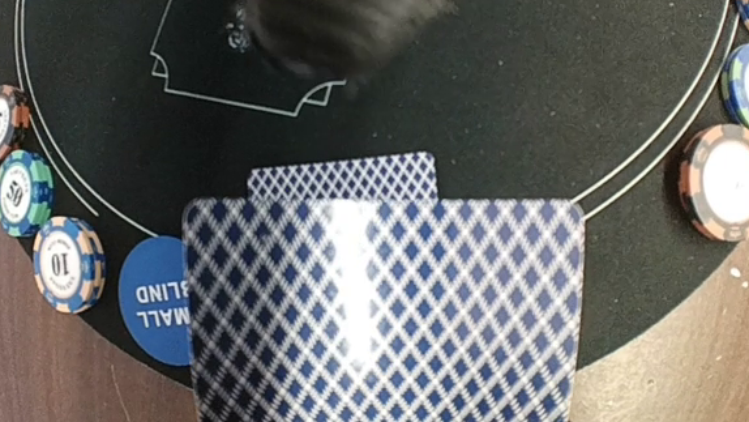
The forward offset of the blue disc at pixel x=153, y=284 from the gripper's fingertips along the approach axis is 1.9 in.
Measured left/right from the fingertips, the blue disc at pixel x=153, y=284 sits 3.4 in to the left.
